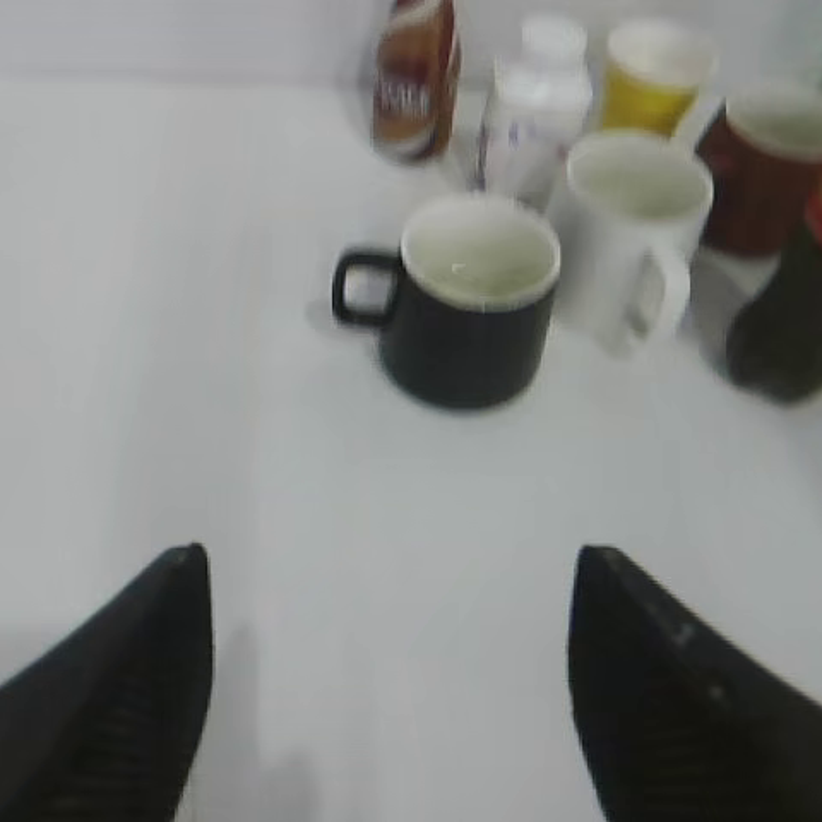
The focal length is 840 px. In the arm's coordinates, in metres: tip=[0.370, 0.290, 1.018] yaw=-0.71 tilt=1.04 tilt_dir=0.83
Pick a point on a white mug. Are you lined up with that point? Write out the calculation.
White mug: at (637, 232)
Spot straight below the gripper: below the picture
Gap right in the picture ≈ 0.144 m
Gap up in the picture ≈ 0.283 m
Picture right, in the arm's axes = (cos(yaw), sin(yaw)) = (cos(-0.71), sin(-0.71)) = (0.758, -0.652)
Picture up, in the arm's axes = (-sin(yaw), cos(yaw)) = (0.652, 0.758)
Move = gap right * picture right + gap up * picture up = 0.144 * (0.758, -0.652) + 0.283 * (0.652, 0.758) = (0.294, 0.121) m
New position = tip + move = (0.370, 0.290) + (0.294, 0.121) = (0.664, 0.411) m
Distance to move = sqrt(0.294^2 + 0.121^2) = 0.318 m
Lined up (within 0.02 m)? 0.318 >= 0.02, so no
